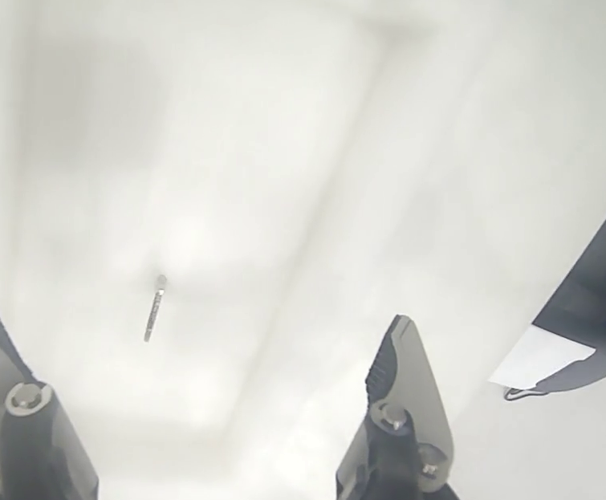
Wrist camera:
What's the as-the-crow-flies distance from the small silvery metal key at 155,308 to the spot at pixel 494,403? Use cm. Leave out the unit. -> 156.3
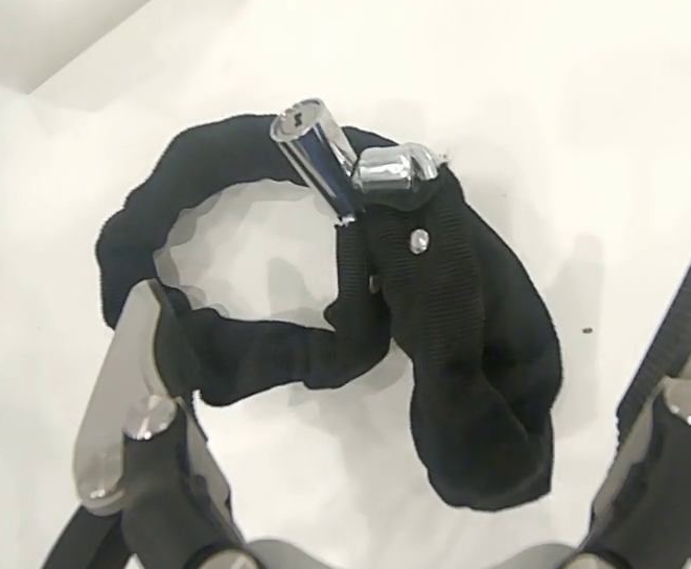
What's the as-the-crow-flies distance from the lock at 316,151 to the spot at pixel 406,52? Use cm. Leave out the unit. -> 8.4
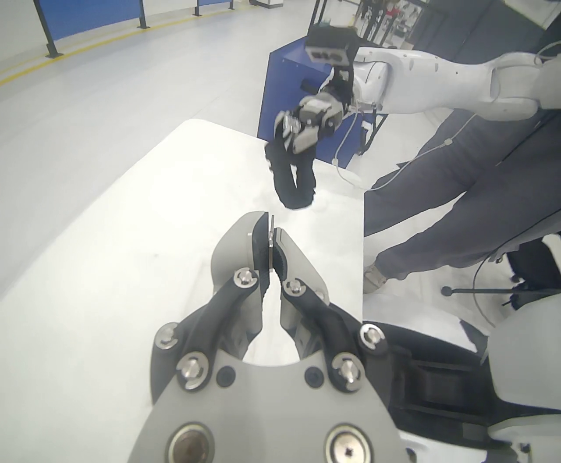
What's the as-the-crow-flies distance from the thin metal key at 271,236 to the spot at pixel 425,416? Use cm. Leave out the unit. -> 90.2
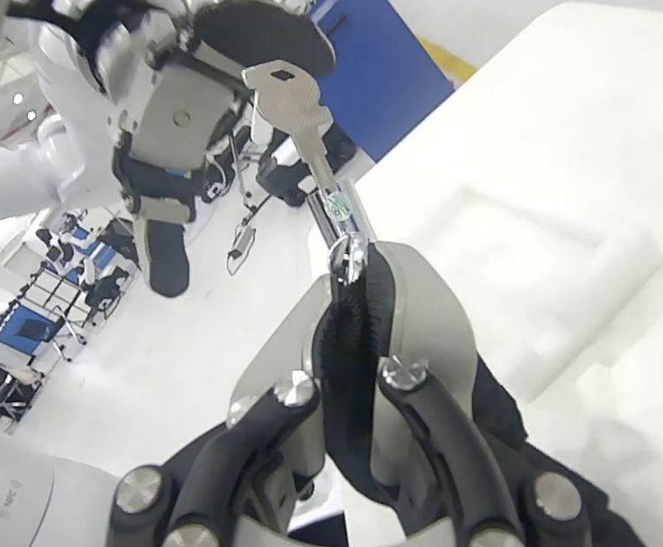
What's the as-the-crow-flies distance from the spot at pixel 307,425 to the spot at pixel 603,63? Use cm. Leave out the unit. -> 61.4
